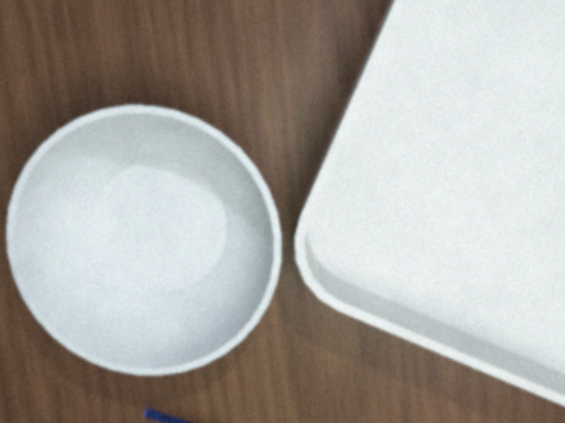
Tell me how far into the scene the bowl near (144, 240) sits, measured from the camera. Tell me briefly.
Around 15.1 inches.
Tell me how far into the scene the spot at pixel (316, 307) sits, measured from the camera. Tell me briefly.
Around 15.4 inches.
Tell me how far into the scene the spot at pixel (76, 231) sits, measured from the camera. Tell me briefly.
Around 14.9 inches.
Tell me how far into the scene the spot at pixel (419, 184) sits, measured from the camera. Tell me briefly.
Around 14.7 inches.
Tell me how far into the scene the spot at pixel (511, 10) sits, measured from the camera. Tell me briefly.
Around 14.0 inches.
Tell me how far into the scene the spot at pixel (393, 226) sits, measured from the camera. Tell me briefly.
Around 14.8 inches.
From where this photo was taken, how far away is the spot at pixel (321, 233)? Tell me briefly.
14.9 inches.
